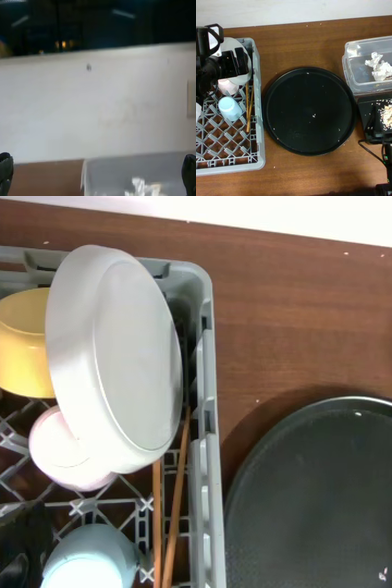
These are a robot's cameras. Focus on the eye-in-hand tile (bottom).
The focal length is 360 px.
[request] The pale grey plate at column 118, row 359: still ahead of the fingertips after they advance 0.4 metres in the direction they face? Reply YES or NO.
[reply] NO
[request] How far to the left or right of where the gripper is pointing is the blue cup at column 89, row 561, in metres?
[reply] 0.095 metres left
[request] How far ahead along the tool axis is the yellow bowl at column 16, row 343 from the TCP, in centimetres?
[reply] around 18.9 centimetres
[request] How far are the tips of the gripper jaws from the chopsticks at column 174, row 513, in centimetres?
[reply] around 27.2 centimetres
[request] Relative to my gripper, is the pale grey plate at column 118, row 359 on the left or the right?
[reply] left
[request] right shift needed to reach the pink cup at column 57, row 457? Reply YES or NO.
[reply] NO
